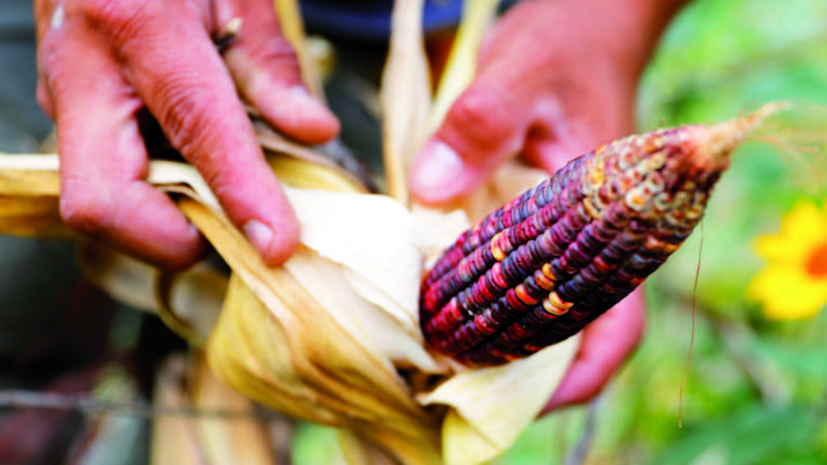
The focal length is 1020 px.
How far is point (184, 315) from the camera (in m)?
0.40
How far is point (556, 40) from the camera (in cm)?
41.4
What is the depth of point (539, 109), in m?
0.40
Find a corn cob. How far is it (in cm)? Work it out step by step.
Pixel: (574, 244)
Opposite edges: (427, 341), (772, 110)
Apparent span = √((772 − 427)² + (341 − 110)²) = 415 px
Real span ≈ 11.5 cm
Depth = focal length × real span / apparent span = 1020 × 11.5 / 415 = 28.3 cm
